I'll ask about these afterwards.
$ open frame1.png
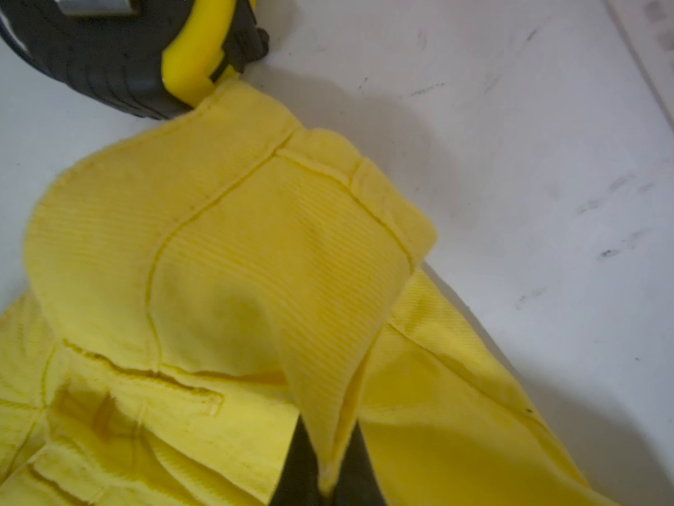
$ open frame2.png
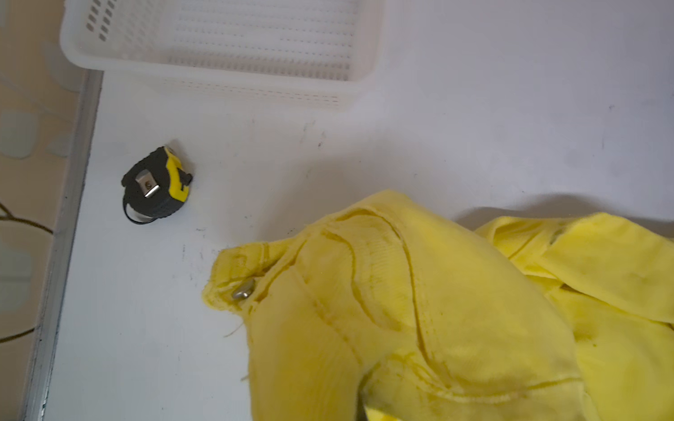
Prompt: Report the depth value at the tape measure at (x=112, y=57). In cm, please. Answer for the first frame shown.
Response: Maybe 7.8 cm.

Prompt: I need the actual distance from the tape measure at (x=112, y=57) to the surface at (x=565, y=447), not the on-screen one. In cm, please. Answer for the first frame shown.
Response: Close to 24.7 cm.

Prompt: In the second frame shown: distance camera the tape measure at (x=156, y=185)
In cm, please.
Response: It's about 35.1 cm away.

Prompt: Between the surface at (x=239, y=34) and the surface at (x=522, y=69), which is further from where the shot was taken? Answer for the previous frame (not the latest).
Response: the surface at (x=522, y=69)

